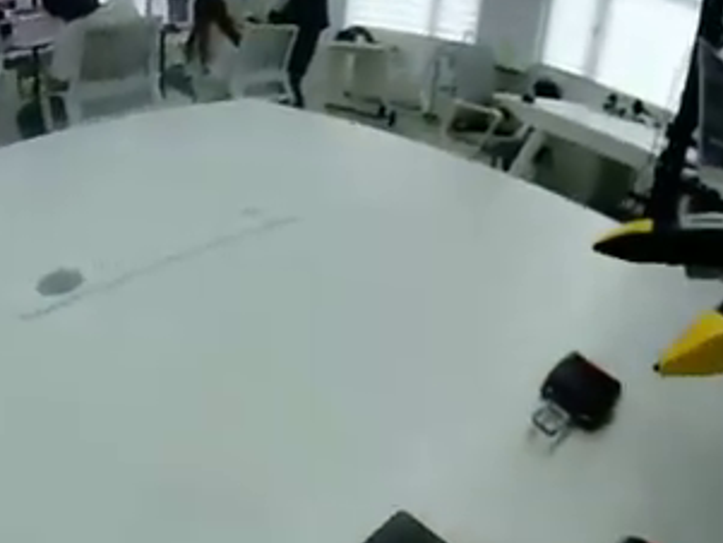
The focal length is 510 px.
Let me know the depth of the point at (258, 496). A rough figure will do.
About 23 cm.
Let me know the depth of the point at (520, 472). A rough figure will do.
About 27 cm.
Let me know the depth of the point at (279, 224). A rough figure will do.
About 52 cm.
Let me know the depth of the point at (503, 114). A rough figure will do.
About 260 cm.
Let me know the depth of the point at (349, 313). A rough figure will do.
About 39 cm.
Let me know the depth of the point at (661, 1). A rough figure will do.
About 349 cm.
